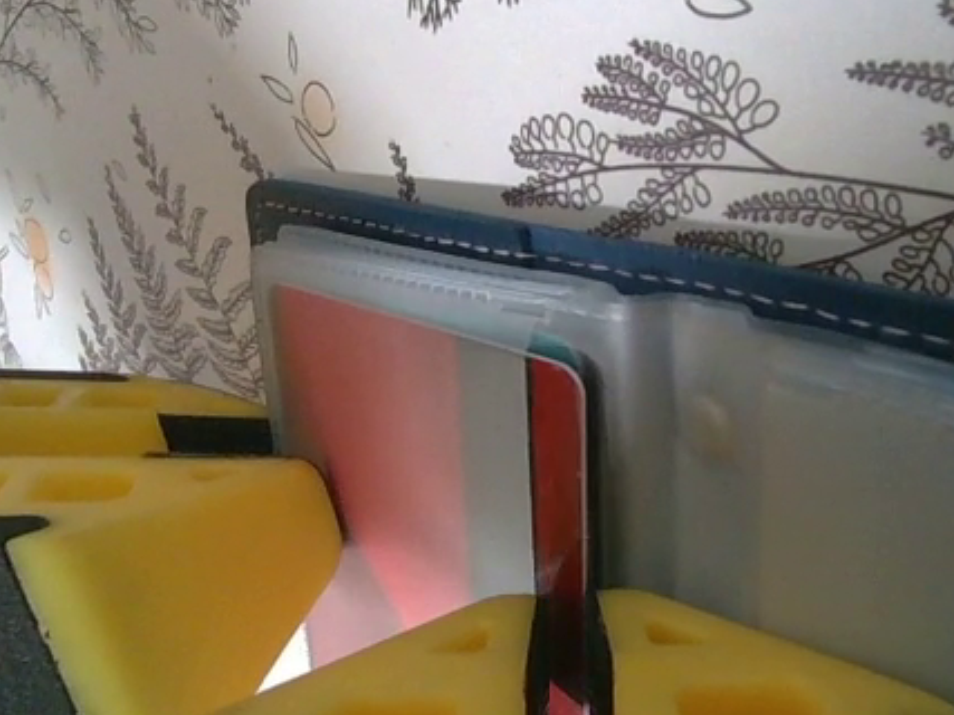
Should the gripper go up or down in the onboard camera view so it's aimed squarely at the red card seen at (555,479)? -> up
